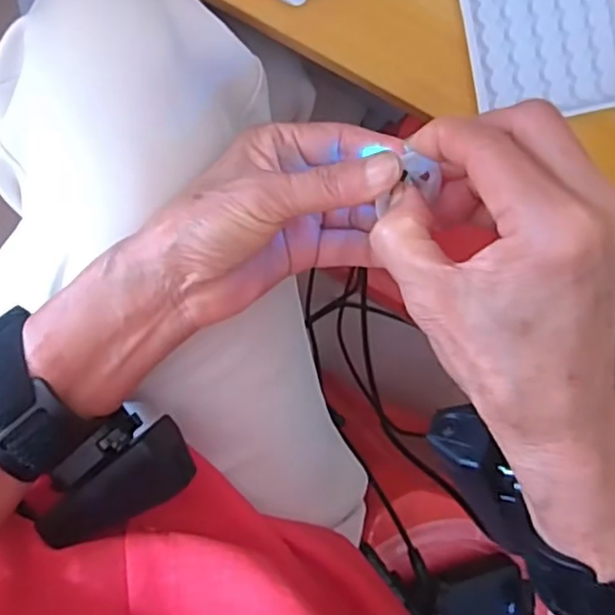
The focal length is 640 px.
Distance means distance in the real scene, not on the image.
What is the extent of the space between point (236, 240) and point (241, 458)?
14.2 centimetres

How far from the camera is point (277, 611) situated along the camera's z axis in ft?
0.940

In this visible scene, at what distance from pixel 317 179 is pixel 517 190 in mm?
73

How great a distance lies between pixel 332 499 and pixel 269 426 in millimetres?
80

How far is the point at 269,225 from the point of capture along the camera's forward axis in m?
0.250

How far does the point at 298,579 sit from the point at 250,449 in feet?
0.213

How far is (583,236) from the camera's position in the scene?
0.657 ft

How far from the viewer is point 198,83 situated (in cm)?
27.2

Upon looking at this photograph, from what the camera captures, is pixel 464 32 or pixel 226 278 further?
pixel 464 32

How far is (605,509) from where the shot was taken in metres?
0.245

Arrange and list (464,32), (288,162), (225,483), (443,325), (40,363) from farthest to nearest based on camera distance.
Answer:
1. (225,483)
2. (464,32)
3. (288,162)
4. (40,363)
5. (443,325)

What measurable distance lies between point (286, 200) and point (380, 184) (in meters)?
0.036

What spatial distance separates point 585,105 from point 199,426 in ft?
0.855

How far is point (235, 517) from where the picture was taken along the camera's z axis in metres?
0.336

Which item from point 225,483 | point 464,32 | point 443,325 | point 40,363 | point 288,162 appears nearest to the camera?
point 443,325

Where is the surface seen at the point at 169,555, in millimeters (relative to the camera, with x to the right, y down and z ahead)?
(-63, 108, 301)

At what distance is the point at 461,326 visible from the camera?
22.7 centimetres

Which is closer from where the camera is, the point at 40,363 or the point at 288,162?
the point at 40,363

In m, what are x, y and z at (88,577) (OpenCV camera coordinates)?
(-0.096, 0.114, 0.291)

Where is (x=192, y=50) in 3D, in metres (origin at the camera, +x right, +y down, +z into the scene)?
(-0.051, -0.113, 0.266)

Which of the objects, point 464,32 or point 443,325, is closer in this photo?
point 443,325

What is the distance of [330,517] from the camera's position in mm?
393

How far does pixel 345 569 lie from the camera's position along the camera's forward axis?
0.359m
